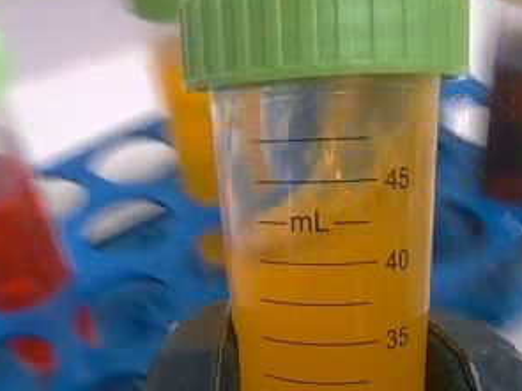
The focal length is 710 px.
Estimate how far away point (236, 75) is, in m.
0.074
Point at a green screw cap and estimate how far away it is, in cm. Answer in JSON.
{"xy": [305, 16], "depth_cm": 7.0}
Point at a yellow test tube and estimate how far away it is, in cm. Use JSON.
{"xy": [324, 55], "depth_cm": 7.0}
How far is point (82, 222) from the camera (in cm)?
22.7
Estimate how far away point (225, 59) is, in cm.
7.4
